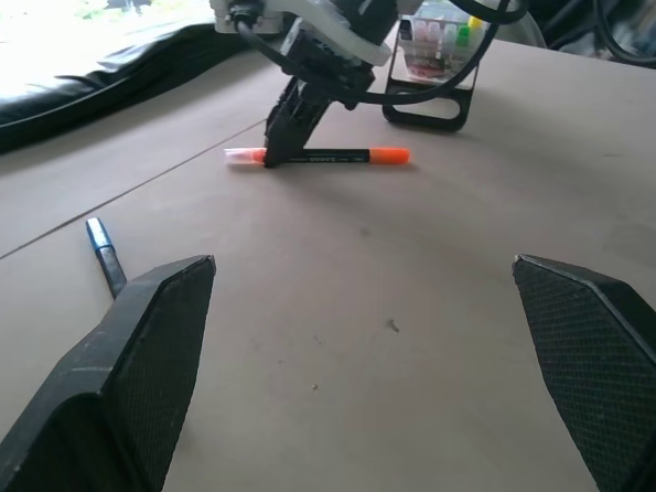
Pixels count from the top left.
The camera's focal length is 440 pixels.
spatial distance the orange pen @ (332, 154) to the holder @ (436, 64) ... 15 centimeters
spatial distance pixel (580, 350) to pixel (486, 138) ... 33 centimeters
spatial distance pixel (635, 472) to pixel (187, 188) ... 28 centimeters
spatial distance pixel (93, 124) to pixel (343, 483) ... 35 centimeters
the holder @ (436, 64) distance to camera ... 40 centimeters
